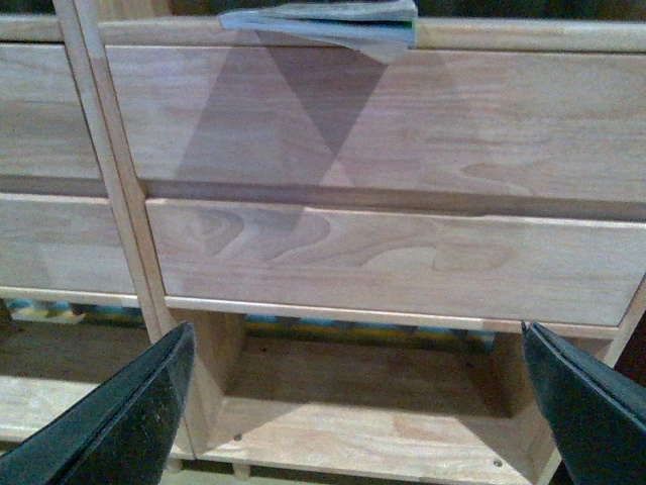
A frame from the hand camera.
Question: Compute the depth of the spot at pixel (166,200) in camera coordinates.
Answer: 445 mm

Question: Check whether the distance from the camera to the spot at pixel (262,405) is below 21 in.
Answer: No

